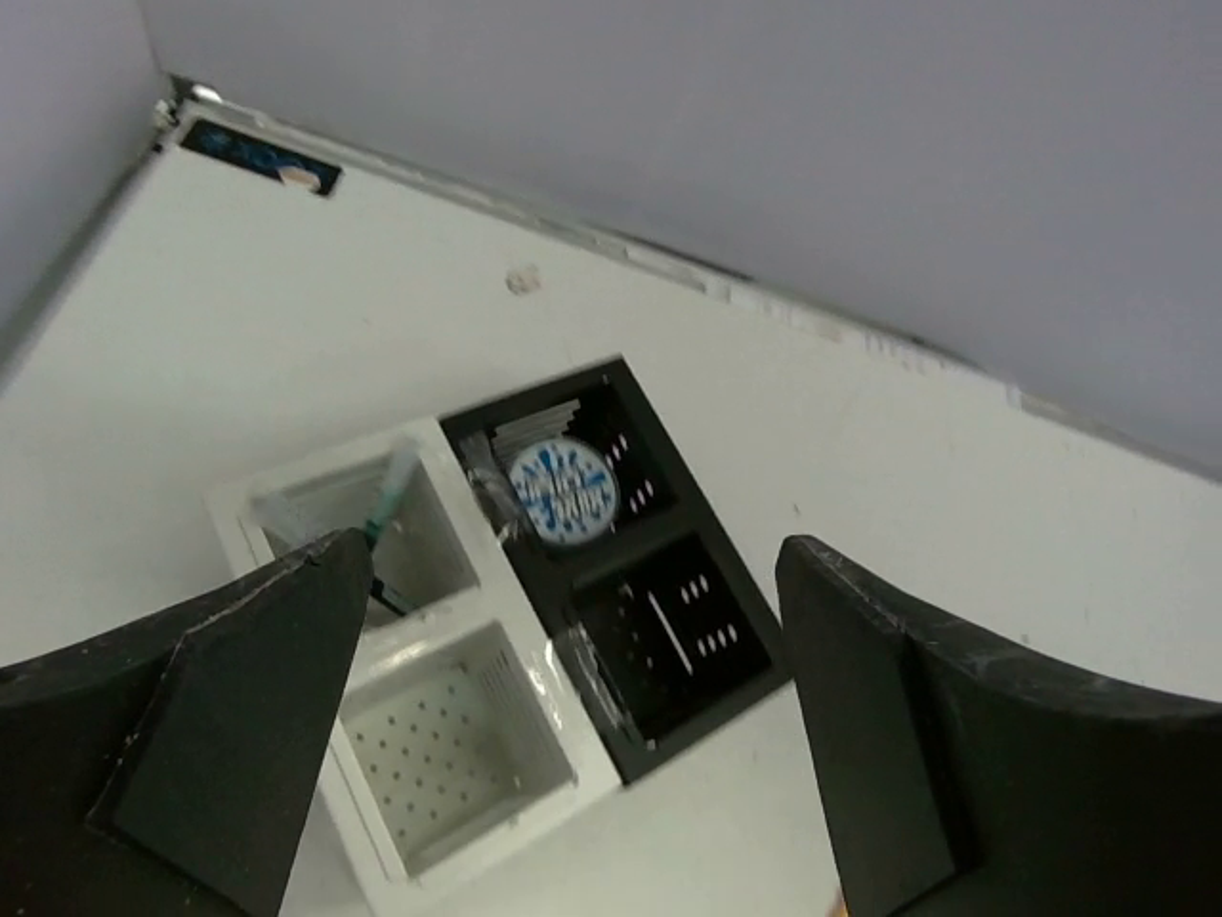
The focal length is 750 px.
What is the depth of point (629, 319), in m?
0.584
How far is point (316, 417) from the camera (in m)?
0.477
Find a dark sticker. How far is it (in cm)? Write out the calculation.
Position in the image: (218, 142)
Endpoints: (189, 131), (335, 183)
Span in the image = sqrt((335 - 189)^2 + (183 - 131)^2) = 155 px
Physical span: about 10.7 cm
Depth = focal length * physical span / span in the image = 750 * 10.7 / 155 = 51.8 cm
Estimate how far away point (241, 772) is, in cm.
10.0
